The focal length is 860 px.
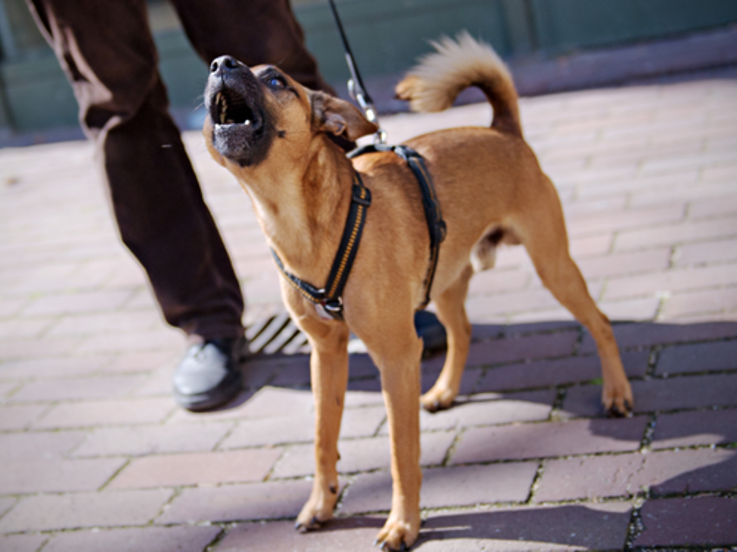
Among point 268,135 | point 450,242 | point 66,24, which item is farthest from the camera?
point 66,24

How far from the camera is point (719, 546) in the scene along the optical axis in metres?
1.96

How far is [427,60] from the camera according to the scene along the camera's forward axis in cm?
274

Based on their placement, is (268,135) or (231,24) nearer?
(268,135)

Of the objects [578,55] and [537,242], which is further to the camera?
[578,55]

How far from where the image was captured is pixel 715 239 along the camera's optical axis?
3629 mm

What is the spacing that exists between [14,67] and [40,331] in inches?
266

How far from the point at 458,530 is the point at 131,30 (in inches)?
82.4

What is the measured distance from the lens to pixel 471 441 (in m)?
2.68

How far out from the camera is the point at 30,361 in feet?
13.2

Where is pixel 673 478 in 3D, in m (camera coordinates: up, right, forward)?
(-0.53, 0.80, 2.26)

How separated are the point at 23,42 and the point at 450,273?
8.91 metres

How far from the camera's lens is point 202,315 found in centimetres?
349

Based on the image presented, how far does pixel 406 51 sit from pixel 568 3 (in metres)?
1.62

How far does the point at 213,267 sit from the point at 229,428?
703mm

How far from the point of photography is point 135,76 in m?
3.18

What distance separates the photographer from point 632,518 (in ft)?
7.00

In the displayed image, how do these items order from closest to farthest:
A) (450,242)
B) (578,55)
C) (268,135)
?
(268,135) < (450,242) < (578,55)

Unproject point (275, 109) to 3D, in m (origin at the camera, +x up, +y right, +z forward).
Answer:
(0.40, -0.22, 2.06)

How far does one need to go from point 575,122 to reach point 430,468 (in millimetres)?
3949

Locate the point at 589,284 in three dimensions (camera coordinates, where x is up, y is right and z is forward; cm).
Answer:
(-3, 90, 354)

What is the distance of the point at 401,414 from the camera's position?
2264 mm
